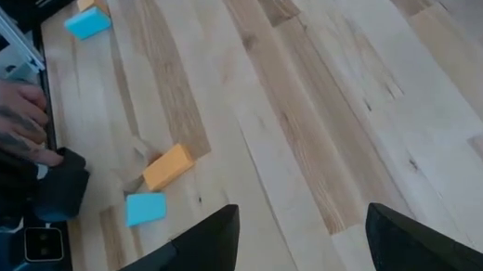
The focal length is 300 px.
**If a cursor moved straight across the picture from right to left, would it pass the orange block at pixel 174,163 before the light blue block at pixel 91,20?**
yes

**If detections are sorted by top-left-origin y in ascending order, which comes first, the light blue block at pixel 91,20 or the orange block at pixel 174,163?**
the light blue block

**Suppose two copies of the light blue block at pixel 91,20 slid sideways at the same speed in opposite directions. Which way, right or left, is the one that exits the photo first going?**
left

